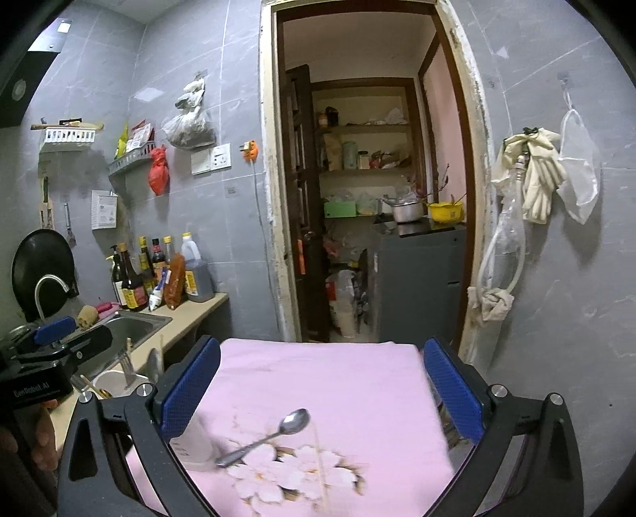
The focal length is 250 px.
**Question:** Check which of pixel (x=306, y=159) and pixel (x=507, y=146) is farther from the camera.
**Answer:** pixel (x=306, y=159)

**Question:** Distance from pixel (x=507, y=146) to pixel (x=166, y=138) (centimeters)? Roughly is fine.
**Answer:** 113 centimeters

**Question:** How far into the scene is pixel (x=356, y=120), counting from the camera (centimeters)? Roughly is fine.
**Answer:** 180 centimeters

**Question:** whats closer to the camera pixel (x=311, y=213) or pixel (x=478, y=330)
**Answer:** pixel (x=478, y=330)

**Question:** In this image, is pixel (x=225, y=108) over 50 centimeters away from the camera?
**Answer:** yep

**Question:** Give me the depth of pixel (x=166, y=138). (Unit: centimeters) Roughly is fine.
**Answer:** 68 centimeters

